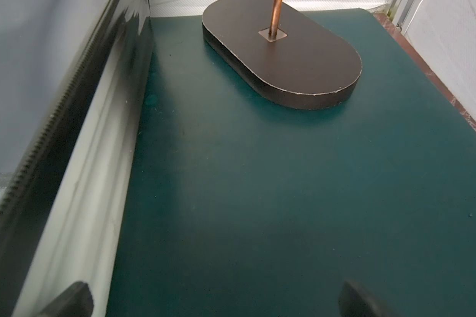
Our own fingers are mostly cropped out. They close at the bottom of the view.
Q1. Please find the distance between the zippers located at x=23, y=169 and the gripper's fingertips.
A1. From the fingertips, the distance to the zippers located at x=23, y=169 comes to 7.8 cm.

